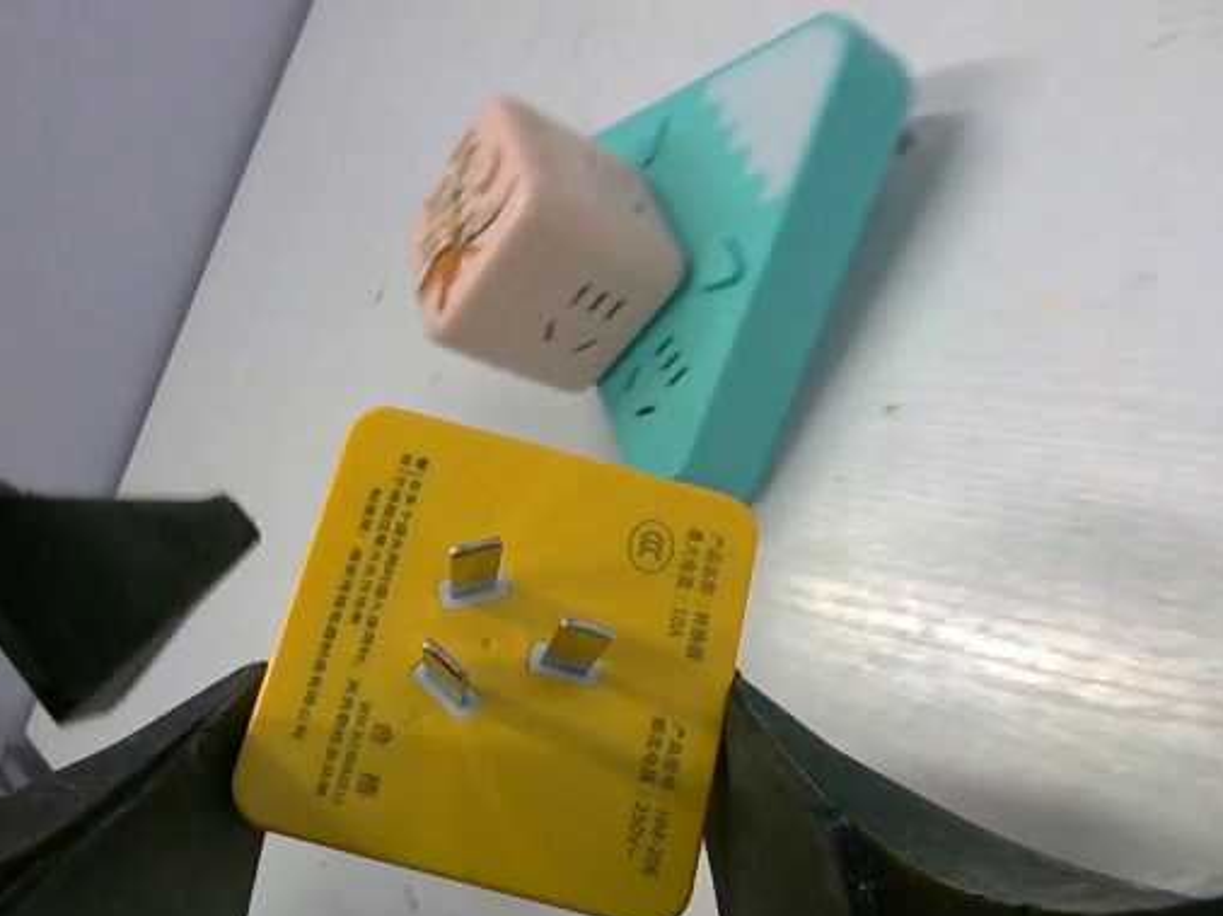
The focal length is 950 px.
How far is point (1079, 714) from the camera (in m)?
0.208
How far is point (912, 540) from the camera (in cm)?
24.6
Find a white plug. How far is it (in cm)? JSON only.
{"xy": [545, 254], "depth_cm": 25.1}
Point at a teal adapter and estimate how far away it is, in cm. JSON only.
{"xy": [767, 158], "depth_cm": 25.5}
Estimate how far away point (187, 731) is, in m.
0.115
